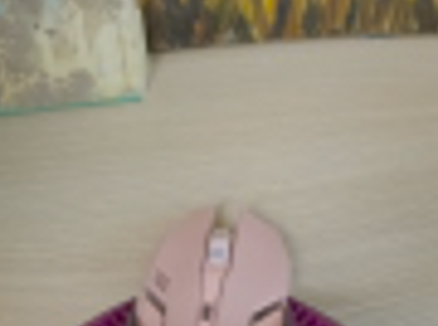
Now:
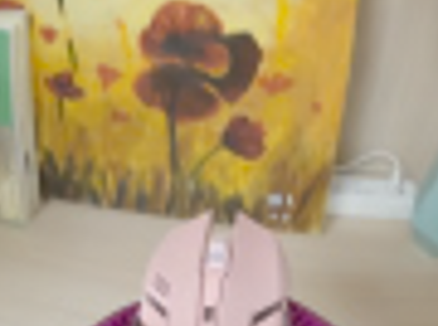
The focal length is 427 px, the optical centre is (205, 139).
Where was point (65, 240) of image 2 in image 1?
[226, 97]
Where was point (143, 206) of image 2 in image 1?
[314, 28]
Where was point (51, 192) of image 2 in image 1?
[165, 41]
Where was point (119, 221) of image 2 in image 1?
[283, 55]
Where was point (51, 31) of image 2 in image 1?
out of view
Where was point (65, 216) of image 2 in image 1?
[200, 69]
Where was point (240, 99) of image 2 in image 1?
out of view
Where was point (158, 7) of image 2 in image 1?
out of view
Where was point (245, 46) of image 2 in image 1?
out of view
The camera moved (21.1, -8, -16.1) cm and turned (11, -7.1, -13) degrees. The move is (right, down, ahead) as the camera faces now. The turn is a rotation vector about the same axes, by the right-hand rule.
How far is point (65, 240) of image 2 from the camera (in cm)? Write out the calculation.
Same point in image 1: (226, 97)
Lens distortion: too large to triangulate
Depth ≈ 45.9 cm
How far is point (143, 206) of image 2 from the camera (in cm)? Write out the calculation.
Same point in image 1: (314, 28)
Lens distortion: too large to triangulate
Depth ≈ 48.5 cm
